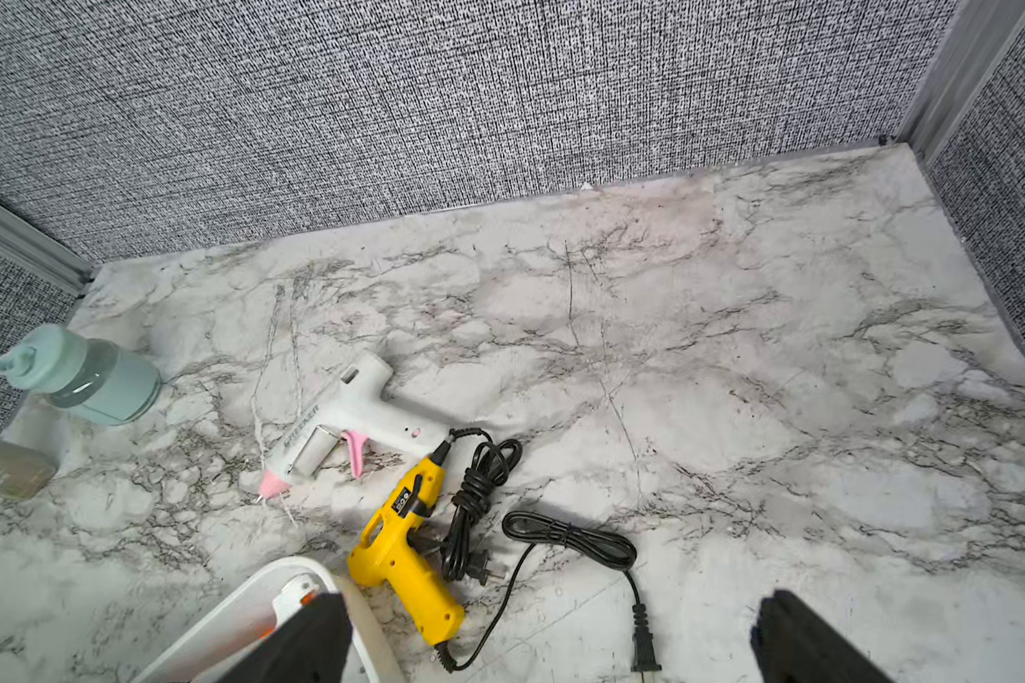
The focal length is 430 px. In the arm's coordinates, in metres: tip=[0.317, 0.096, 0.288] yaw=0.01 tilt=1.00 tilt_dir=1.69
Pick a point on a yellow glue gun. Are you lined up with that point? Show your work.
Yellow glue gun: at (381, 559)
Where the gripper would land if lowered straight down: (614, 640)
Gap right in the image ≈ -0.188 m
Gap up in the image ≈ 0.054 m
Image right, in the arm's axes = (cos(yaw), sin(yaw)) = (cos(0.01), sin(0.01)) = (1.000, 0.010)
Image up, in the arm's axes = (-sin(yaw), cos(yaw)) = (-0.010, 1.000)
Move = gap right · image right + gap up · image up = -0.188 · (1.000, 0.010) + 0.054 · (-0.010, 1.000) = (-0.189, 0.052) m
New position = tip + move = (0.317, 0.096) + (-0.189, 0.052) = (0.128, 0.148) m
Length of the move = √((-0.189)² + 0.052²) = 0.196 m
Lined up (within 0.02 m)? 0.196 ≥ 0.02, so no
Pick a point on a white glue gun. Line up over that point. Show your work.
White glue gun: at (350, 414)
Where the gripper would land if lowered straight down: (614, 640)
Gap right in the image ≈ -0.242 m
Gap up in the image ≈ 0.177 m
Image right, in the arm's axes = (cos(yaw), sin(yaw)) = (cos(0.01), sin(0.01)) = (1.000, 0.010)
Image up, in the arm's axes = (-sin(yaw), cos(yaw)) = (-0.010, 1.000)
Move = gap right · image right + gap up · image up = -0.242 · (1.000, 0.010) + 0.177 · (-0.010, 1.000) = (-0.244, 0.175) m
New position = tip + move = (0.317, 0.096) + (-0.244, 0.175) = (0.073, 0.271) m
Length of the move = √((-0.244)² + 0.175²) = 0.300 m
Lined up before moving (within 0.02 m)? 0.300 ≥ 0.02, so no
